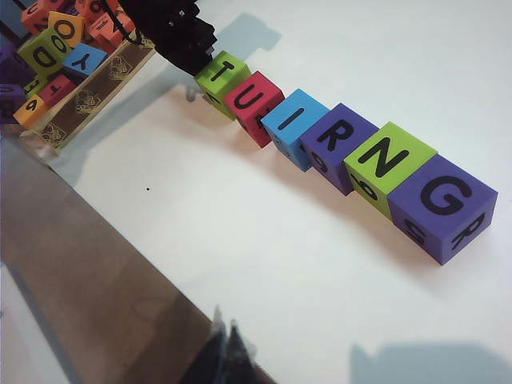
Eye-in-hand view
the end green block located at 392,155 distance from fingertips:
22.7 cm.
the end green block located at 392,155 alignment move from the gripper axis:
10.7 cm to the right, then 4.3 cm down.
